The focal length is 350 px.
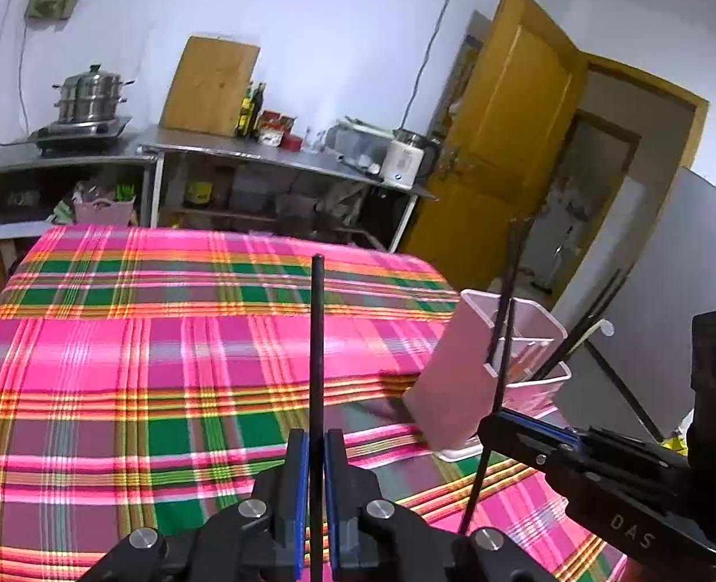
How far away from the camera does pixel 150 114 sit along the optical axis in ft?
3.939

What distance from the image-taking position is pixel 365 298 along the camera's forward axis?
53.5cm

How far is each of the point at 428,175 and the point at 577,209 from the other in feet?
10.273

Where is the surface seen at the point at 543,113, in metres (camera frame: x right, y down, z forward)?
(1.029, -1.010, 1.571)

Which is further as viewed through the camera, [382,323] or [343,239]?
[343,239]

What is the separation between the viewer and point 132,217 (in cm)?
101.5

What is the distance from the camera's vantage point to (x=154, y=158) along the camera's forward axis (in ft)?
3.072

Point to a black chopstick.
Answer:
(316, 342)

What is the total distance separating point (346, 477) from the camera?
0.282 ft

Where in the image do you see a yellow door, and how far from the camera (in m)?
(500, 137), 1.568 m

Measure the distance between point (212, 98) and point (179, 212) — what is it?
20.63 inches

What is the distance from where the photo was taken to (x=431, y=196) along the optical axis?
1482 mm

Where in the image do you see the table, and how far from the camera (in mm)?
(105, 371), 255 mm

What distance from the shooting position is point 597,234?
8.437 ft

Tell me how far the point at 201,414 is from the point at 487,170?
5.789ft

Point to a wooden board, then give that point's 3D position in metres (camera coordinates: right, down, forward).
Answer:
[211,84], at (-0.574, -0.903, 1.211)

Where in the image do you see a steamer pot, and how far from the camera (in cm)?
(91, 97), 81.1 cm

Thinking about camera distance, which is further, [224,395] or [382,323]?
[382,323]

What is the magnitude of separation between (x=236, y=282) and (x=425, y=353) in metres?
0.271

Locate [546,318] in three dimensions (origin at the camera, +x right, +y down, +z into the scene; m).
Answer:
(0.229, 0.025, 0.382)

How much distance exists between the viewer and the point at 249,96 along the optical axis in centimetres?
133.2

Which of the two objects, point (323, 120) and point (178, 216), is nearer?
point (178, 216)
